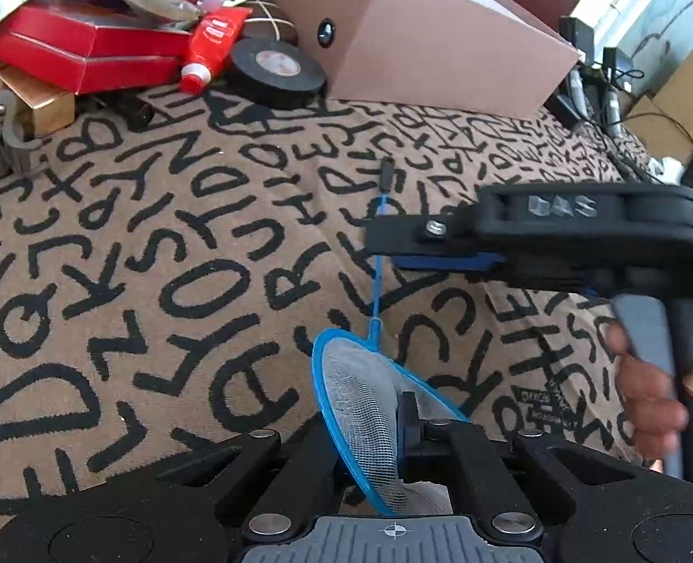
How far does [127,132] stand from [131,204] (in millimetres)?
66

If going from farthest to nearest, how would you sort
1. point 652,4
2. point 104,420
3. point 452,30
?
point 652,4 > point 452,30 > point 104,420

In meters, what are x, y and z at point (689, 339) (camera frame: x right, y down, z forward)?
(0.127, 0.020, 0.115)

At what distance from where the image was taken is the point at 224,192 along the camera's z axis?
0.215 metres

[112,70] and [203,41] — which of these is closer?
[112,70]

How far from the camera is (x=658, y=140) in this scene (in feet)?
3.653

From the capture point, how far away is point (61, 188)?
0.595 ft

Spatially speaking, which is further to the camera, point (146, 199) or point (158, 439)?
point (146, 199)

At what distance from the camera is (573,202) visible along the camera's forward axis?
10.9cm

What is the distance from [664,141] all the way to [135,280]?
160.3cm

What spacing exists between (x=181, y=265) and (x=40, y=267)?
7.1 centimetres

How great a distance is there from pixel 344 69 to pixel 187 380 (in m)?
0.255

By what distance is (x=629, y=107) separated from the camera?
118.2cm

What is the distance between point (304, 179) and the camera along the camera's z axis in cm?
24.4

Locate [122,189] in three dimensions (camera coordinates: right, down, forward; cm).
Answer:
(-12.0, -5.0, 19.5)

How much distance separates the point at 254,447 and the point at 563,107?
0.635 metres

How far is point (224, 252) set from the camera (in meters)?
0.192

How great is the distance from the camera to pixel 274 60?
0.289 meters

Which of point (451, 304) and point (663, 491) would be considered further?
point (451, 304)

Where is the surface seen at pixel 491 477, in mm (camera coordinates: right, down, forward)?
(27, 38, 70)

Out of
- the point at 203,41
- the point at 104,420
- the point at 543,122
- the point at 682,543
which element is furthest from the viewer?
the point at 543,122

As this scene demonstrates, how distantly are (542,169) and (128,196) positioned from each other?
1.260 feet

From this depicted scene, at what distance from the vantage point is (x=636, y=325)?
0.130 m
